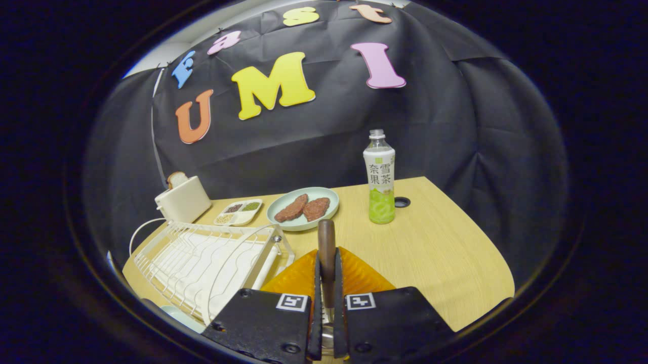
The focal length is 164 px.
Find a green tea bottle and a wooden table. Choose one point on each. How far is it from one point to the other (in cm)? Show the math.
Green tea bottle: at (381, 178), depth ≈ 29.5 cm
Wooden table: at (436, 248), depth ≈ 23.0 cm
Gap in the image plane ≈ 18.1 cm
Depth gap = 29.5 − 23.0 = 6.5 cm
Distance = √(gap in the image plane² + depth gap²) = √(18.1² + 6.5²) = 19.2 cm
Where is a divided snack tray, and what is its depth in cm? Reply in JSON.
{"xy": [239, 212], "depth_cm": 46.2}
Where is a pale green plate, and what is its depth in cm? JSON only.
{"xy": [303, 208], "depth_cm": 42.8}
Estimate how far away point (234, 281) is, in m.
0.206
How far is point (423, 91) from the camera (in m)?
0.447
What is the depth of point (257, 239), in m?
0.331
